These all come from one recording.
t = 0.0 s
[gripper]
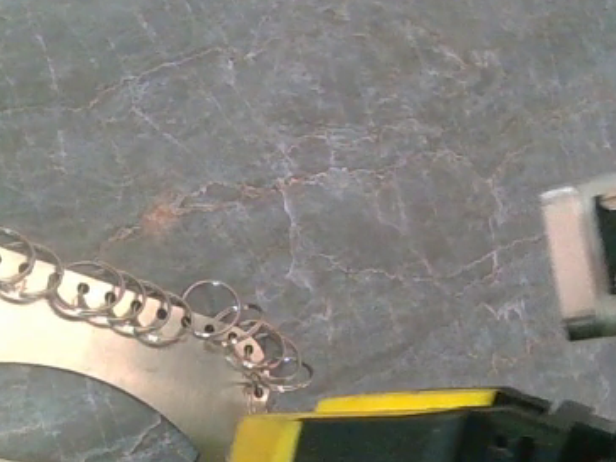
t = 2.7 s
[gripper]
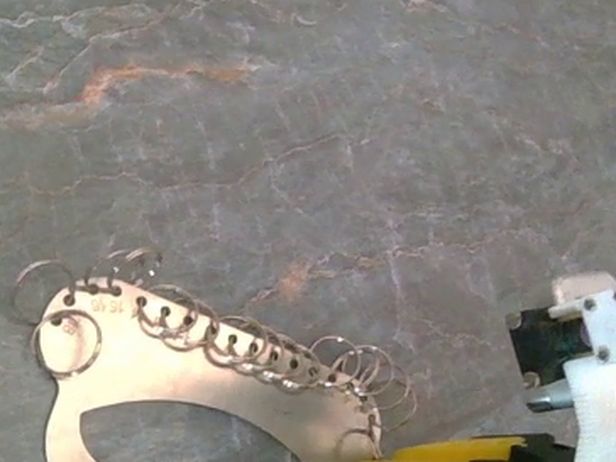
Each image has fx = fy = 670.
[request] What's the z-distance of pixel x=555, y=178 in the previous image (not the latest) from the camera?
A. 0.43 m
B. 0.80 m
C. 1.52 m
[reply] A. 0.43 m
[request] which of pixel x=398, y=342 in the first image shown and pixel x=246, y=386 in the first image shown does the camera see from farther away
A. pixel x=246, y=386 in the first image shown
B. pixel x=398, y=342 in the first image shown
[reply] B. pixel x=398, y=342 in the first image shown
